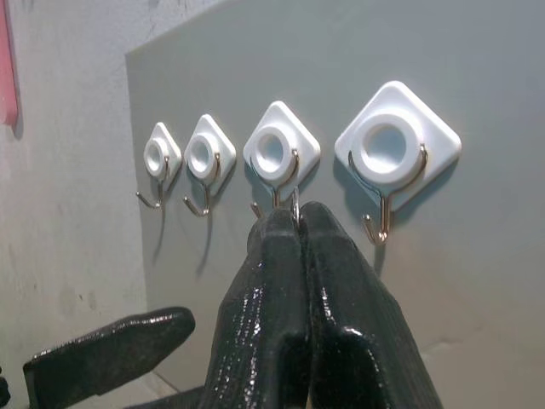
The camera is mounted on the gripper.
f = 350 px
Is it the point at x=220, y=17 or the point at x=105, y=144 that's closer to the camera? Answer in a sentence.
Between the point at x=220, y=17 and the point at x=105, y=144, the lens is nearest to the point at x=220, y=17.
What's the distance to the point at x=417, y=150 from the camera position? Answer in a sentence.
The distance between the lens and the point at x=417, y=150 is 130 mm.
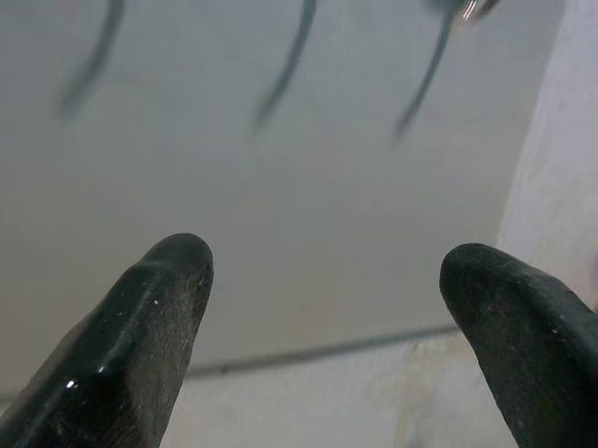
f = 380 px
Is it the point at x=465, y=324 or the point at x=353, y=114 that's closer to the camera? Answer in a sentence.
Between the point at x=465, y=324 and the point at x=353, y=114, the lens is nearest to the point at x=465, y=324.
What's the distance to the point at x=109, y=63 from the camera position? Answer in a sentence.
The distance between the lens and the point at x=109, y=63 is 115 mm.
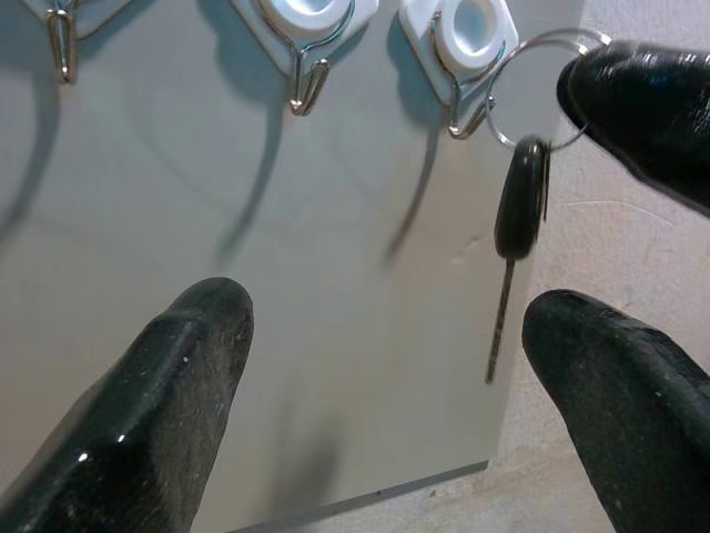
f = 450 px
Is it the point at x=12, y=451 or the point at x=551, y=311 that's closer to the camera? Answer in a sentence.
Between the point at x=12, y=451 and the point at x=551, y=311, the lens is nearest to the point at x=551, y=311.
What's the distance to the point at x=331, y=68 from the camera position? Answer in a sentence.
The distance between the lens and the point at x=331, y=68 is 144 mm.
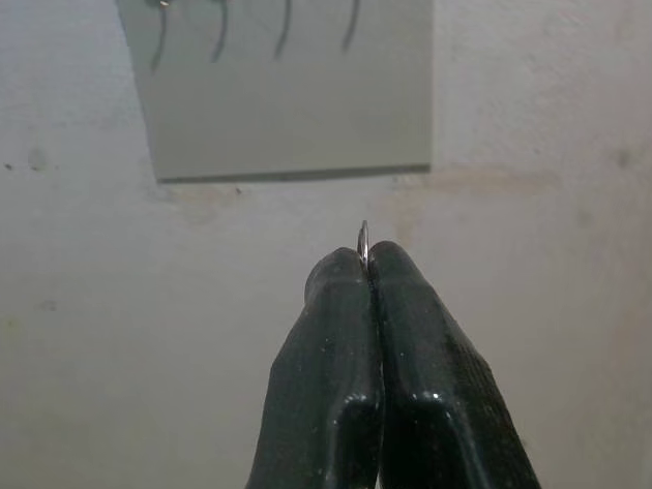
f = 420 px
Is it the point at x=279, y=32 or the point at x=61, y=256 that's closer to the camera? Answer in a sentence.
Between the point at x=279, y=32 and the point at x=61, y=256, the lens is nearest to the point at x=279, y=32.
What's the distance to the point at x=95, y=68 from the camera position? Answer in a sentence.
The distance between the lens and the point at x=95, y=68 is 407 mm.
